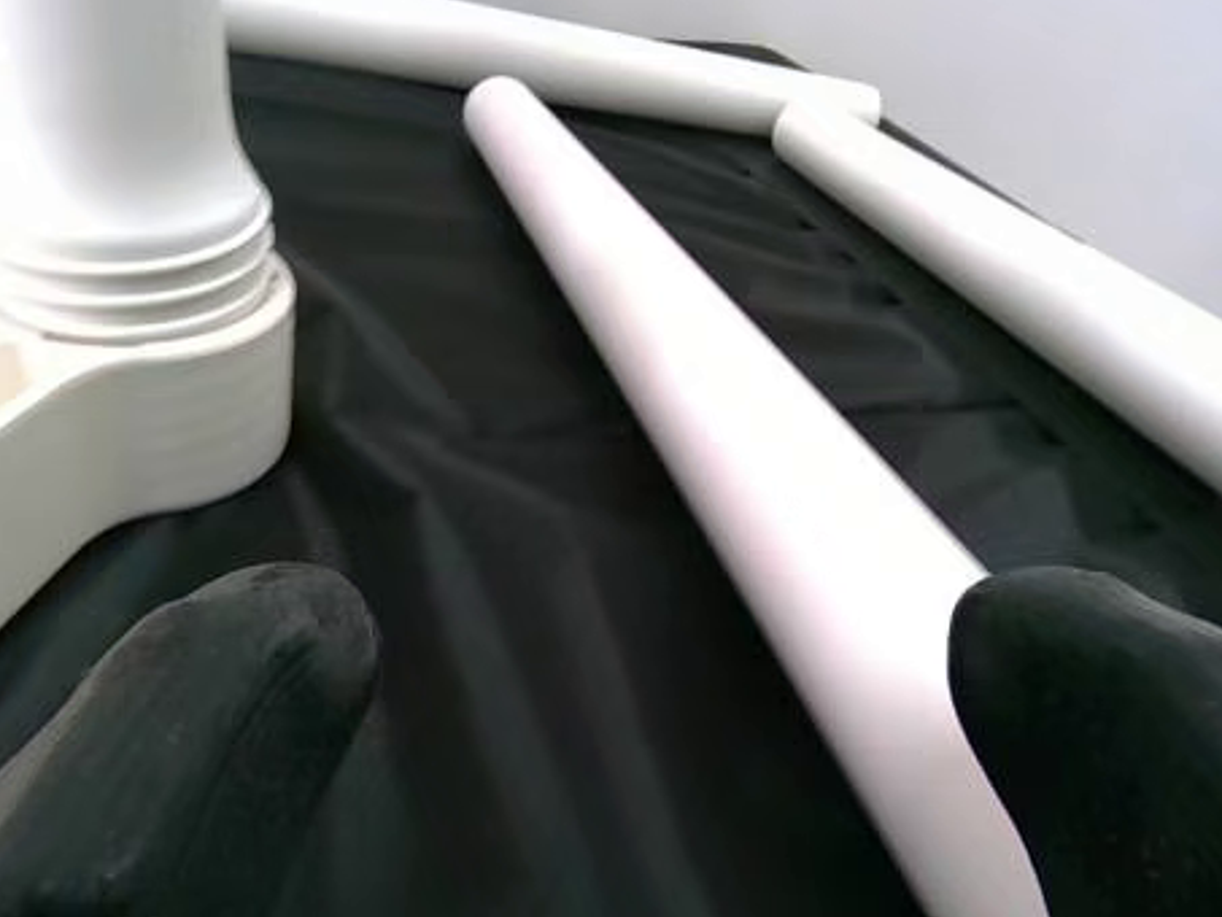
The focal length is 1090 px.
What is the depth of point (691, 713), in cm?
19.0
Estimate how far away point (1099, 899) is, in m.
0.077
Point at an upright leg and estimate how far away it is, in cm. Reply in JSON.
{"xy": [120, 179], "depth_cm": 18.4}
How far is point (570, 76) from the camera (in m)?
0.489
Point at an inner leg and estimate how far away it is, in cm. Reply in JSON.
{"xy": [740, 503], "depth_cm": 19.6}
